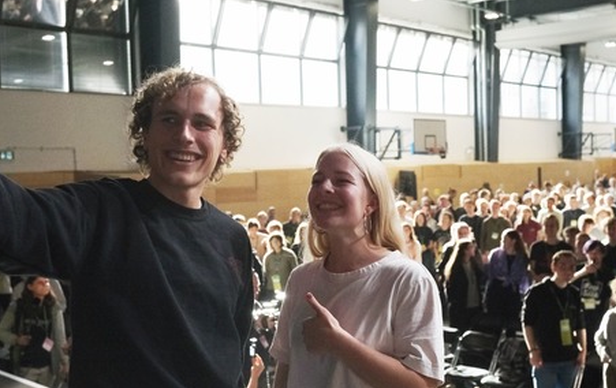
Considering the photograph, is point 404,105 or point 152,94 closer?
point 152,94

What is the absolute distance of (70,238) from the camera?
4.25 ft

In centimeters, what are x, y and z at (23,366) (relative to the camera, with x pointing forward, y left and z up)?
(585, 240, -146)

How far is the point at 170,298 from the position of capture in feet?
4.44

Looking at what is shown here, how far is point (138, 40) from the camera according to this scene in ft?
46.5

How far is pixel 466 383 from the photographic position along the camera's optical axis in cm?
651

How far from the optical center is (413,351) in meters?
1.76

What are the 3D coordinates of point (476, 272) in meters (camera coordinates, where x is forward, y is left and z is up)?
(7.72, -1.79, -0.84)

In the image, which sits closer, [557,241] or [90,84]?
[557,241]

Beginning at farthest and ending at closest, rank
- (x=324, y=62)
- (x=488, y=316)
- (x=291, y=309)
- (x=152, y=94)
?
(x=324, y=62) > (x=488, y=316) > (x=291, y=309) > (x=152, y=94)

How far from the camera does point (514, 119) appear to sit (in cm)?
2509

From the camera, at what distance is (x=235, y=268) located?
156cm

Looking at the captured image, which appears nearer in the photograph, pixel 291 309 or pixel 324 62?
pixel 291 309

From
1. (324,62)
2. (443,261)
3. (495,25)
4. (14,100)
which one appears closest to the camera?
(443,261)

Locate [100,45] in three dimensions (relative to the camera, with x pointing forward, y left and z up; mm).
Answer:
(13790, 4119, 2943)

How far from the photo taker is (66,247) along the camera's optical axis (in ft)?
4.22

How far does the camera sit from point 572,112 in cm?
2662

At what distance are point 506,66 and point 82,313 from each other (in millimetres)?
25040

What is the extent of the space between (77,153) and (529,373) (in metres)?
9.80

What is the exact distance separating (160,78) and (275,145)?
600 inches

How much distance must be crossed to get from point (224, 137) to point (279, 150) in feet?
50.0

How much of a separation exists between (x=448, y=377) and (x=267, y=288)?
264 centimetres

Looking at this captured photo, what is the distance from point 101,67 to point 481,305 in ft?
30.6
